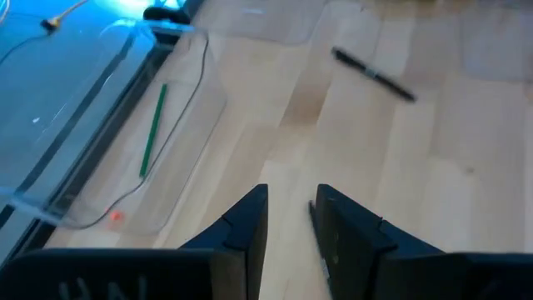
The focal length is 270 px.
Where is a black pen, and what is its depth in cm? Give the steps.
Pixel: (343, 57)
Endpoints: (331, 49), (415, 99)
Span in the image = √((415 − 331)² + (99 − 49)²) = 98 px
Real span ≈ 14.4 cm
Distance from the camera = focal length × real span / span in the image = 270 × 14.4 / 98 = 39.7 cm
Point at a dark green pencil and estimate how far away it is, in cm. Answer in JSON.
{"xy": [148, 148], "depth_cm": 39.1}
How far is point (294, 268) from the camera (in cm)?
28.9
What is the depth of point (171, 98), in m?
0.429
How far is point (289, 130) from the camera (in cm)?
36.7
